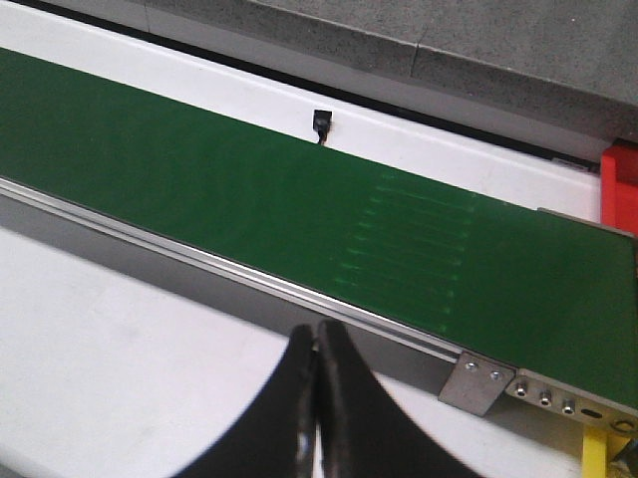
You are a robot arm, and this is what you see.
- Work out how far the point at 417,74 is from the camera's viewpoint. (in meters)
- Roughly 0.536 meters from the viewpoint.
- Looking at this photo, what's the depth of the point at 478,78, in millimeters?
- It's about 512 millimeters away.
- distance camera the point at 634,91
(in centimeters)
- It's roughly 48.6 centimeters from the lens.
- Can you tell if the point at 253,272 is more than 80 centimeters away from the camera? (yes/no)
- no
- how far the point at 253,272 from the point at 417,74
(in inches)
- Somewhere around 12.5 inches.
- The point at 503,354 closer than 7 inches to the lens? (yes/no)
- no
